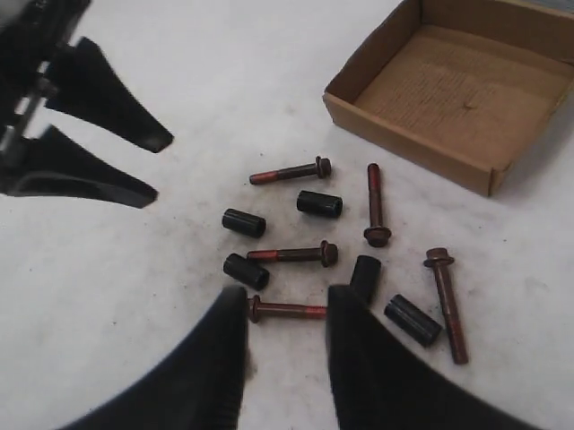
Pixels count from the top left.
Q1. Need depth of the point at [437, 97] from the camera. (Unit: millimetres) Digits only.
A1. 385

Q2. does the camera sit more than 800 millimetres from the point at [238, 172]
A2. nope

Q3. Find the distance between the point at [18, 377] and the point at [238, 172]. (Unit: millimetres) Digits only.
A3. 255

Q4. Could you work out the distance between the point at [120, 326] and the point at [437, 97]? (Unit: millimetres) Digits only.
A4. 333

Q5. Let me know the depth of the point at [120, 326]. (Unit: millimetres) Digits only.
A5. 368

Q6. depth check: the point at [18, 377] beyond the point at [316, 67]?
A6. nope

